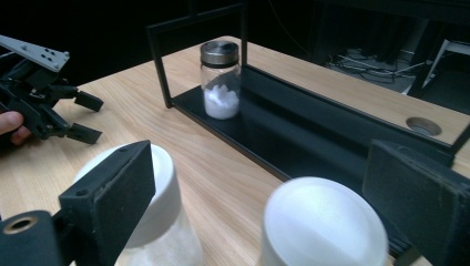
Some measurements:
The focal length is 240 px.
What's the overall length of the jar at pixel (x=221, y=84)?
Approximately 112 mm
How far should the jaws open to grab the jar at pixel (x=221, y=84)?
Approximately 55 mm
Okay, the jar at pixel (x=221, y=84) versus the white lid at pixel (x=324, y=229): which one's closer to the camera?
The white lid
